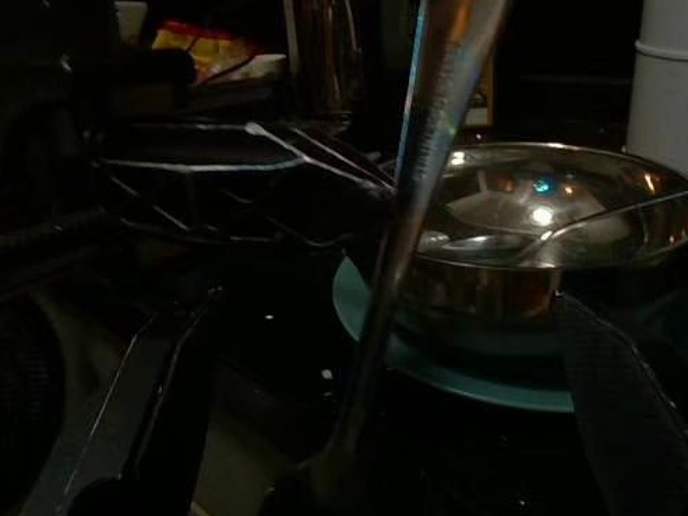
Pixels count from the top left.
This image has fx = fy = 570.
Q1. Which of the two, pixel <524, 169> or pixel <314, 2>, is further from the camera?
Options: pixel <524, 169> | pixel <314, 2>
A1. pixel <314, 2>

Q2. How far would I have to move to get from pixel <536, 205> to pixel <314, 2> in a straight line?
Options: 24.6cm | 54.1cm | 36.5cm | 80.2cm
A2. 36.5cm

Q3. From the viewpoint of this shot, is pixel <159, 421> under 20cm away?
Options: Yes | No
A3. Yes

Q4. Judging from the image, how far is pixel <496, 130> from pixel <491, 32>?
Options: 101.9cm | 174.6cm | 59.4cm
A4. 59.4cm

